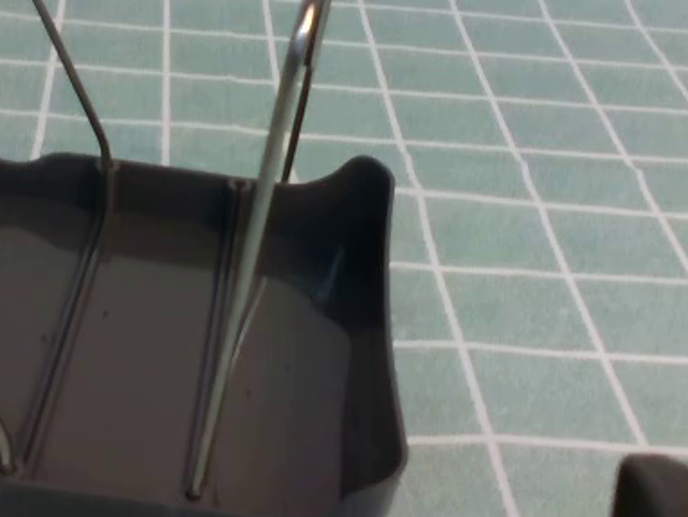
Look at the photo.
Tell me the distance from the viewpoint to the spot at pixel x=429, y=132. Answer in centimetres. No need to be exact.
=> 48
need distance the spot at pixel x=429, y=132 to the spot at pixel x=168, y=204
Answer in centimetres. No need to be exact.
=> 14
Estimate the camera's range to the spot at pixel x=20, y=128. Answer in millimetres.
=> 420
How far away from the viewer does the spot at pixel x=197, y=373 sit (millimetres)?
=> 342
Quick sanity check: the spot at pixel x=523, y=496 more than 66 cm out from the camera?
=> No
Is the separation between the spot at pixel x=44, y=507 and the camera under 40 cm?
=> Yes
